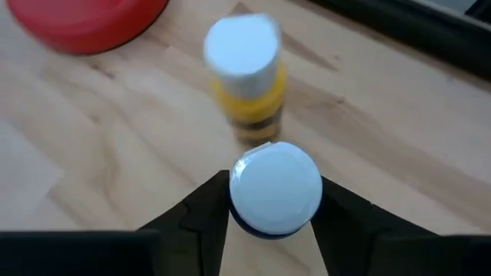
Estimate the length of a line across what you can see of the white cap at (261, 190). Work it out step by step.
True size ≈ 2.7 cm
Endpoints: (229, 190), (322, 190)
Size in pixels = 322 - 229 = 93 px
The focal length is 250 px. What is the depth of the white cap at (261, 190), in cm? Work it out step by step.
Depth = focal length × true size / size in pixels = 250 × 2.7 / 93 = 7.3 cm
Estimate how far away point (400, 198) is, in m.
0.159
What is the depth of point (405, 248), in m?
0.049
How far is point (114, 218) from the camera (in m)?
0.176
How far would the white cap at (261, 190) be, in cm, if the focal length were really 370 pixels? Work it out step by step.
Depth = focal length × true size / size in pixels = 370 × 2.7 / 93 = 10.7 cm
